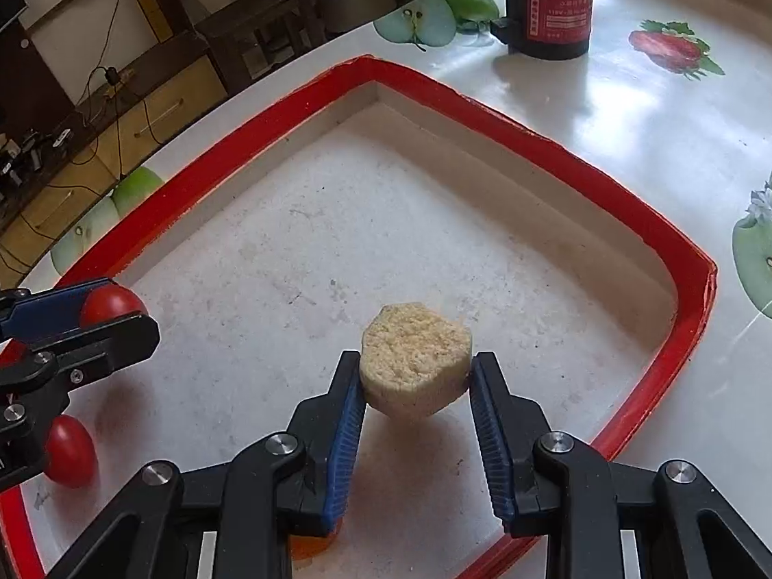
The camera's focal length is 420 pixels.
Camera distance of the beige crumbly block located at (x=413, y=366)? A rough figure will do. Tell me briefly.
Roughly 4 inches.
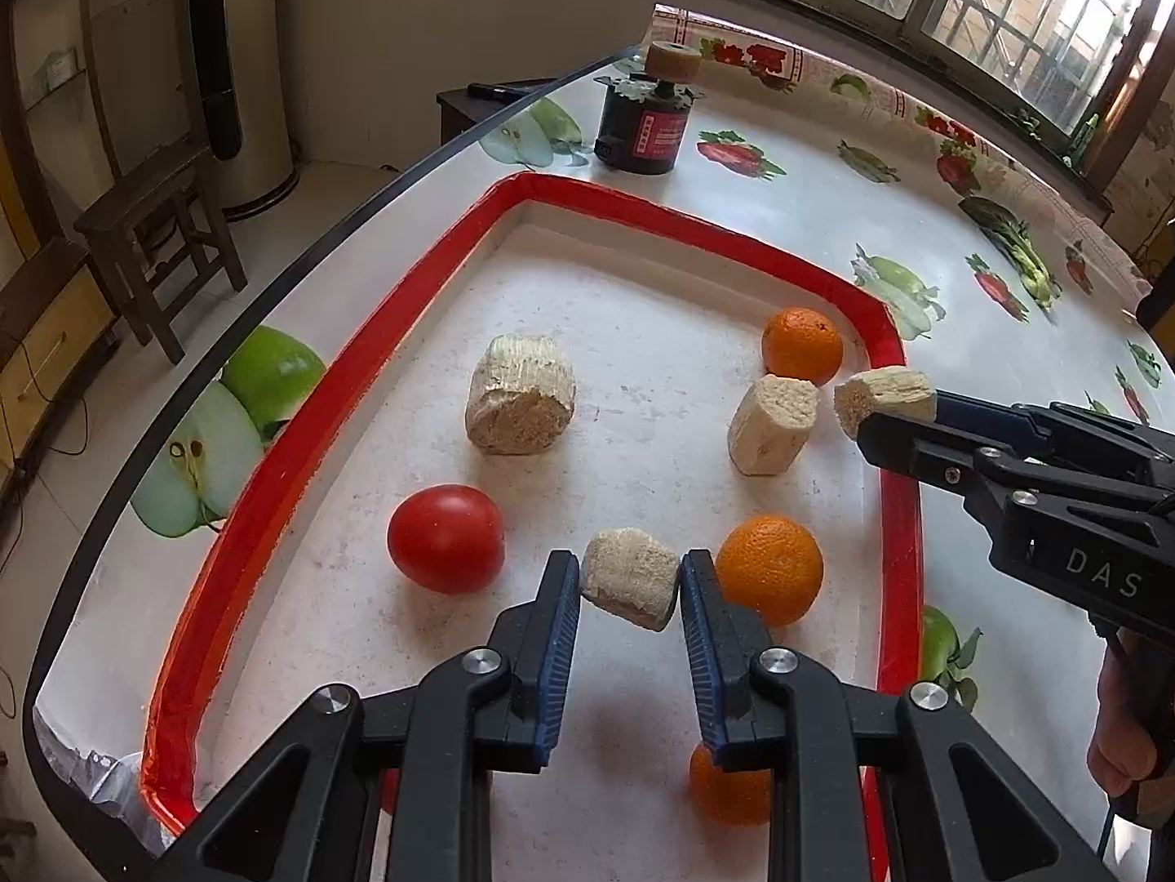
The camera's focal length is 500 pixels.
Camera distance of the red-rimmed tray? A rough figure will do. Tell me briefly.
Roughly 4 inches.
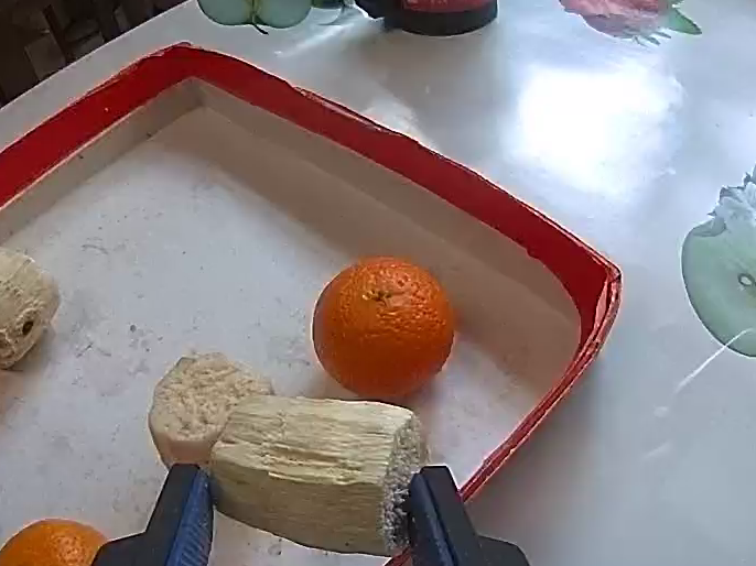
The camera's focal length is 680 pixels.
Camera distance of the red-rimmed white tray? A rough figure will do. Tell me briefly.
Roughly 10 inches.
